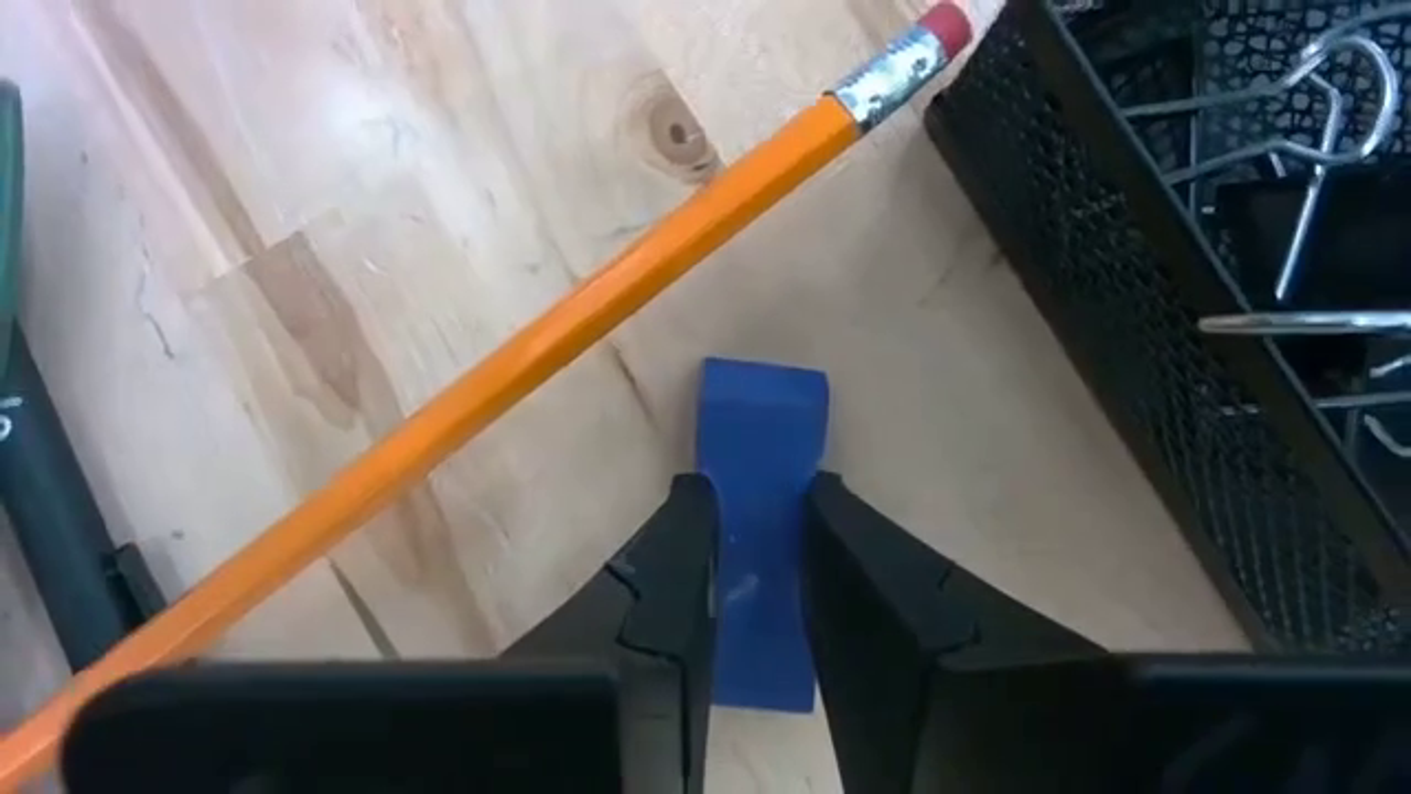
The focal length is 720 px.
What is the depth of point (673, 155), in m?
0.117
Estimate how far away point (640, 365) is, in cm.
11.9
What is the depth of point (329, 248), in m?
0.118
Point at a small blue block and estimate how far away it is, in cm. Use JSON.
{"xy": [761, 411], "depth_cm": 10.7}
